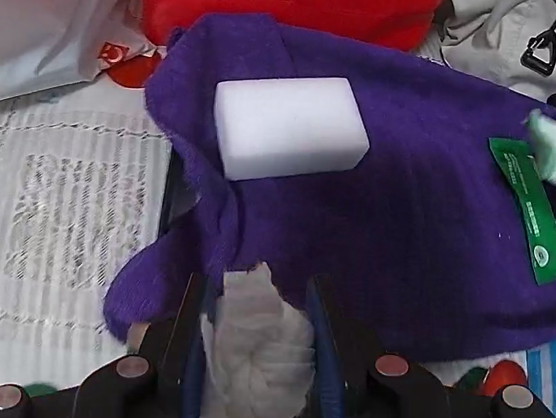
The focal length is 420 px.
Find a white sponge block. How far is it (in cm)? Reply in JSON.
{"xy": [291, 128], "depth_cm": 22.7}
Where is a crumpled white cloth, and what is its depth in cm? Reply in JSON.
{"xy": [260, 355], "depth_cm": 10.3}
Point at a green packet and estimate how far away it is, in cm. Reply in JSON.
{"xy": [535, 211], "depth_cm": 28.5}
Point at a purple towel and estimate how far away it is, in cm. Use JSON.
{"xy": [404, 211], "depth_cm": 26.0}
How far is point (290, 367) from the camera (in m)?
0.103
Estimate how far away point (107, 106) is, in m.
0.262
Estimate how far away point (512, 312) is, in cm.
23.8
